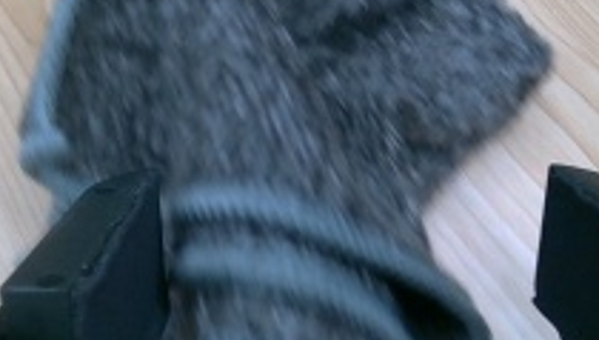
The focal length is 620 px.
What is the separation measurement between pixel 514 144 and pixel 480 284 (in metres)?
0.04

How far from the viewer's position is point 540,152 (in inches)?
6.86

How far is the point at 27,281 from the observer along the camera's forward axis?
0.212 feet

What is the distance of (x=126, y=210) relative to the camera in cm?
8.0

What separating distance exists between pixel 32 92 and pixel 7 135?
0.054 ft

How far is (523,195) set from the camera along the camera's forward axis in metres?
0.17

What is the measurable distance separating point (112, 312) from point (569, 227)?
2.56 inches

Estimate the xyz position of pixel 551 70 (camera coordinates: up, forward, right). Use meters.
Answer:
(0.030, 0.185, 0.076)

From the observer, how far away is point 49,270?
0.220 feet

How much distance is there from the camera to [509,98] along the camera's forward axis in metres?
0.17

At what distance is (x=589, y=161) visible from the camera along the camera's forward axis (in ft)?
0.57

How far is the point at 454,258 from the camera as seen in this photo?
158 mm

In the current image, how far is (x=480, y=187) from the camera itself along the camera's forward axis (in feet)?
0.55

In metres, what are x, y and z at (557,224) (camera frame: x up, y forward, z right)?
(-0.008, 0.094, 0.039)

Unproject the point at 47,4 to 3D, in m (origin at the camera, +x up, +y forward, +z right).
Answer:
(0.046, 0.171, -0.070)

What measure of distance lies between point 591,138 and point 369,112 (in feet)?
0.24

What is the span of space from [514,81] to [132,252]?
12.6 centimetres
